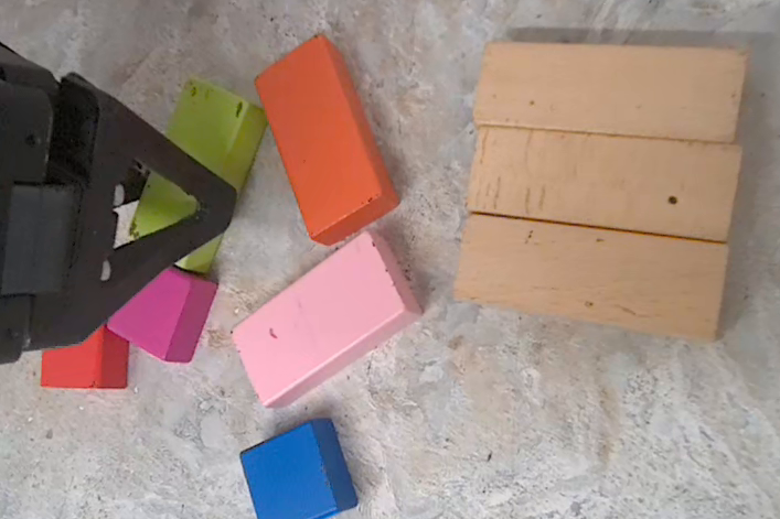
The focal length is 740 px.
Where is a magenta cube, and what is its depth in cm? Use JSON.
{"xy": [166, 314], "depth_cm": 26.5}
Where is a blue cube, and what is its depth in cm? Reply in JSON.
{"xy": [298, 475], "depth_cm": 24.0}
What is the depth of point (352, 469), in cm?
25.0
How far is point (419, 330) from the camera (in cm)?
24.5
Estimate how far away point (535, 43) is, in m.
0.223
